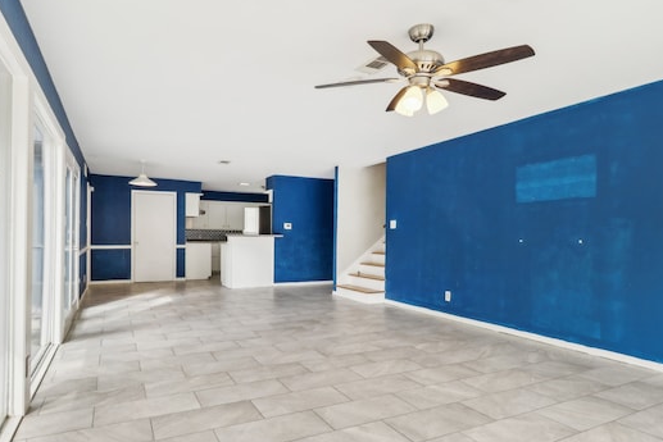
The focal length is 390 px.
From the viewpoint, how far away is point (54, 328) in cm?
375

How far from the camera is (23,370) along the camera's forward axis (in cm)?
225

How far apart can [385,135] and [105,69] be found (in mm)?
3392

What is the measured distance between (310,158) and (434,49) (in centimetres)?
411

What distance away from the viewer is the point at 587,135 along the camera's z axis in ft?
13.4

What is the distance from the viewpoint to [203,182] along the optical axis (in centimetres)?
992

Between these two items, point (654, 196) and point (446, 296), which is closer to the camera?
point (654, 196)

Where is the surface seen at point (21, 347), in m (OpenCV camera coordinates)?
(-1.87, 0.77, 2.22)

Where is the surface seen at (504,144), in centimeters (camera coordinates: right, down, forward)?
(210, -93, 488)

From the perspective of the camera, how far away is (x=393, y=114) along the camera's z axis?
438 centimetres

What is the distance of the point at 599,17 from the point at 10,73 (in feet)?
11.9

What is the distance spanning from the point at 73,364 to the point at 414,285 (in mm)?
4555

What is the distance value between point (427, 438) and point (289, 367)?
1434 millimetres

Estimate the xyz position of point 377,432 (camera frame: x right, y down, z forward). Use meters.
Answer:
(0.26, 1.24, 2.23)

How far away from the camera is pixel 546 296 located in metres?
4.33

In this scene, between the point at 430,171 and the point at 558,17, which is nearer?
the point at 558,17

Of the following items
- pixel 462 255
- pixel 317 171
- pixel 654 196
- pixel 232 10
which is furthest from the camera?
pixel 317 171

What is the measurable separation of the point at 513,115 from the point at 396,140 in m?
1.58

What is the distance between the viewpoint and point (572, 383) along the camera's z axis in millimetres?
3121

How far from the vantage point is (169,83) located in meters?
3.49

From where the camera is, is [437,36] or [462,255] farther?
[462,255]

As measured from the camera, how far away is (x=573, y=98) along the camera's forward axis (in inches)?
158

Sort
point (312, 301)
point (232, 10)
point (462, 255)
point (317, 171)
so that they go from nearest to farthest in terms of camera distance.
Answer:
point (232, 10) → point (462, 255) → point (312, 301) → point (317, 171)
